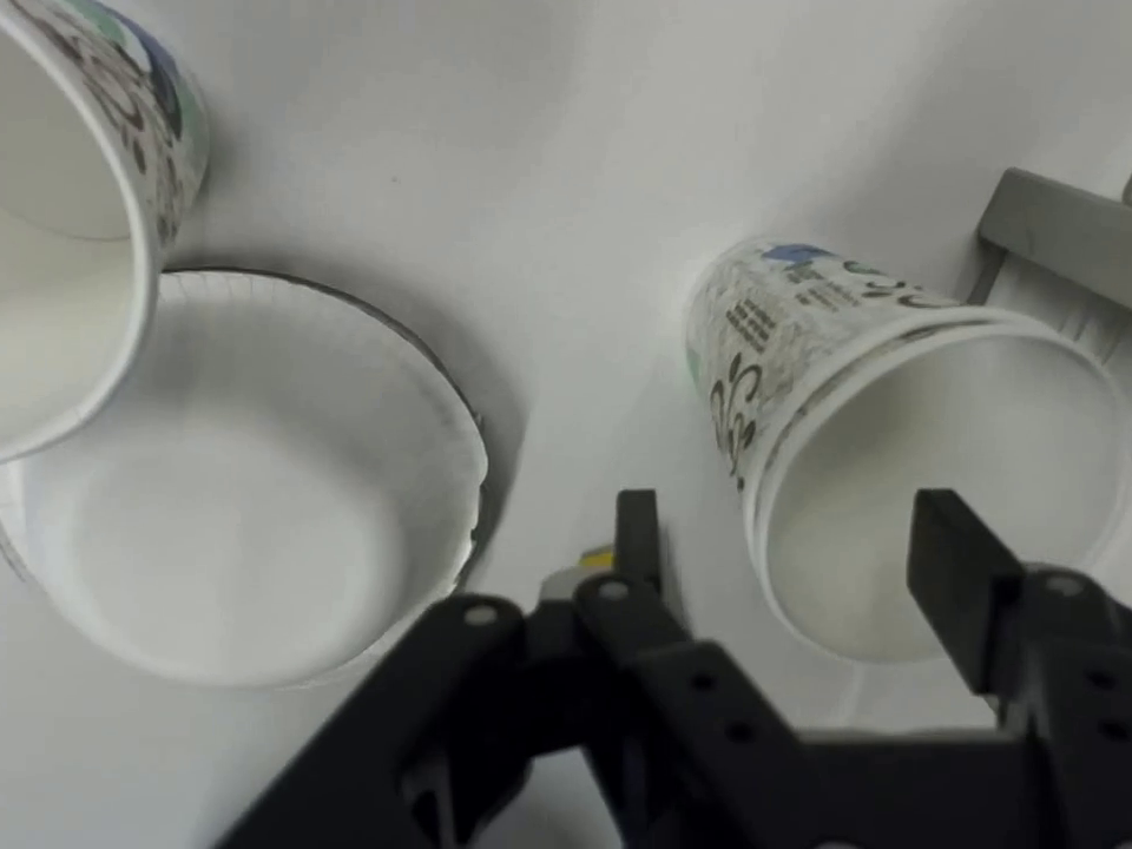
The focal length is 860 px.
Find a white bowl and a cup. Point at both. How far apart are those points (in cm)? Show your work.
White bowl: pixel (238, 528), depth ≈ 24.2 cm
Cup: pixel (45, 137), depth ≈ 22.6 cm
Offset across the image ≈ 11.3 cm
Depth offset = 24.2 − 22.6 = 1.6 cm
Distance = √(offset across the image² + depth offset²) = √(11.3² + 1.6²) = 11.4 cm
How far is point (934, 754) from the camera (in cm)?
9.3
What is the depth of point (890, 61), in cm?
26.5
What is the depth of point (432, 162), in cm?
25.2
